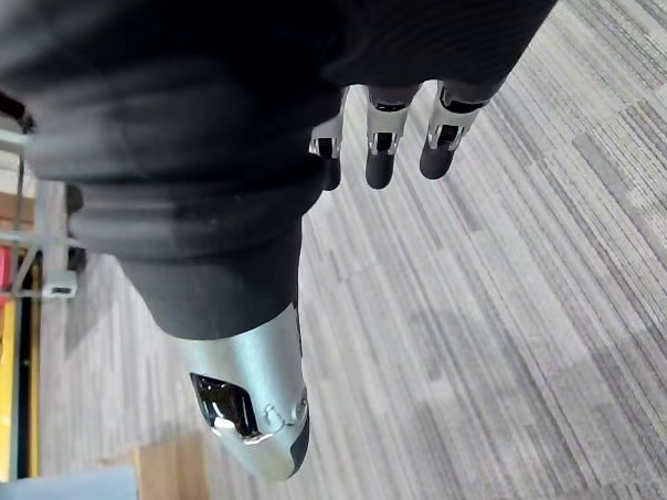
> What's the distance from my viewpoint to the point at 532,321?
51.6 centimeters
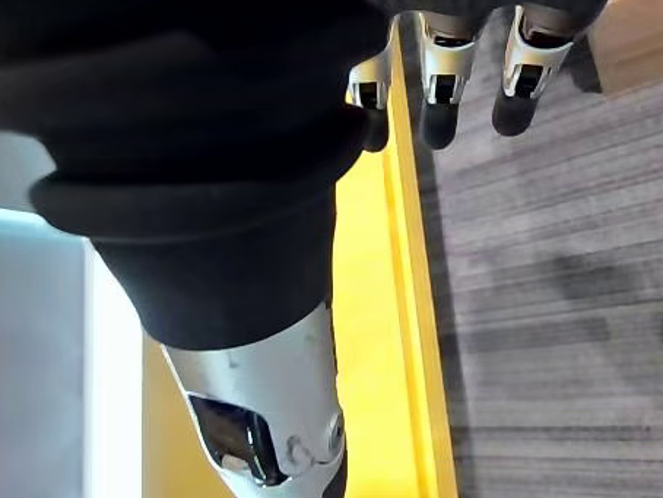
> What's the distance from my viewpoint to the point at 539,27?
11.6 centimeters
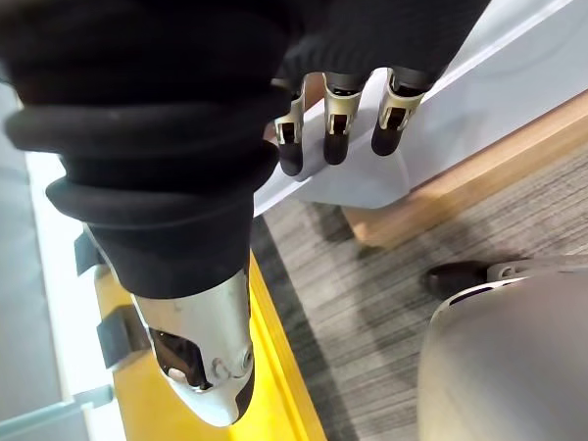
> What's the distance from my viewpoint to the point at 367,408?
59.7 centimeters
